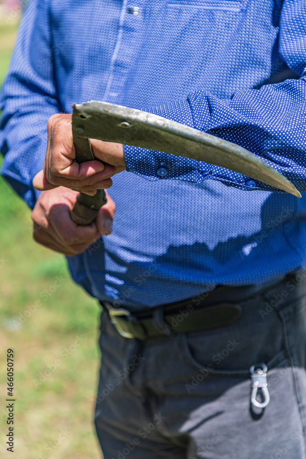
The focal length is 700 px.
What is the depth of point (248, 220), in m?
0.821
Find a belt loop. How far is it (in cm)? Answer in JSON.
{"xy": [161, 322], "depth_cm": 87.7}
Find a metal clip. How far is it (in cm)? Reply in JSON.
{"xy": [259, 384], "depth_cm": 86.6}
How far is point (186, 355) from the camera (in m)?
0.877
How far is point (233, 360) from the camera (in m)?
0.875
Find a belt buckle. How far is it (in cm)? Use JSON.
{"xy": [114, 321], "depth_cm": 92.9}
